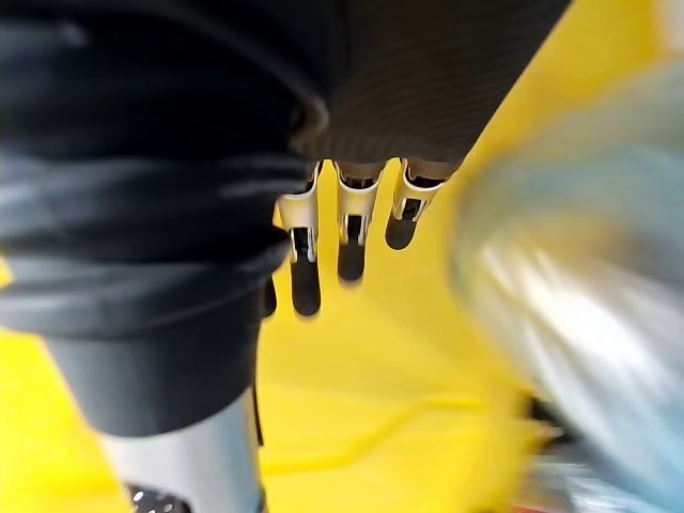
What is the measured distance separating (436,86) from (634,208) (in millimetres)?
220

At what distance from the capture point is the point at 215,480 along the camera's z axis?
6.8 cm

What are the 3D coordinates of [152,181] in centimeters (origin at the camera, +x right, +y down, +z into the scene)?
(-2.6, -1.3, 4.7)

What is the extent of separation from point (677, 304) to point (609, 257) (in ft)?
0.136

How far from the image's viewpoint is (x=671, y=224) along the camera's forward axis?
189 millimetres

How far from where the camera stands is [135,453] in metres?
0.061

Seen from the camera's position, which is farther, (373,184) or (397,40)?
(373,184)

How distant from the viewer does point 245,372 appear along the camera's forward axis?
0.070 metres

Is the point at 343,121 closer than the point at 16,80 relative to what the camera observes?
No

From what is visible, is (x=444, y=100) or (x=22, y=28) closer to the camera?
(x=22, y=28)

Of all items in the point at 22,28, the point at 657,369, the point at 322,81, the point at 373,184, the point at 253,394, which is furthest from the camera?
the point at 657,369

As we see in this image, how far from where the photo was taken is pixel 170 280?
54 mm

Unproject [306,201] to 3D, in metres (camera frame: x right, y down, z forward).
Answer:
(-0.010, -0.026, 0.119)

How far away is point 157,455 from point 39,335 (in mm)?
30

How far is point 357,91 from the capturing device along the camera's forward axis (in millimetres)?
63

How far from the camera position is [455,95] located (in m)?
0.066

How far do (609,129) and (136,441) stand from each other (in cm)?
31.1

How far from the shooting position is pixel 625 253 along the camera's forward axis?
19.8 centimetres

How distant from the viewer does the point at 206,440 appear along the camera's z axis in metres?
0.065

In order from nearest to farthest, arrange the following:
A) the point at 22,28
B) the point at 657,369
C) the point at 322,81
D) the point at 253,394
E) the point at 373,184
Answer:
the point at 22,28, the point at 322,81, the point at 253,394, the point at 373,184, the point at 657,369

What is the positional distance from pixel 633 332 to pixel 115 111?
0.841 ft

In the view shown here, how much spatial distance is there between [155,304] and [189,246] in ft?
0.036

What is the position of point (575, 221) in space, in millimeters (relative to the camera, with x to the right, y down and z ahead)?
(164, -33, 218)
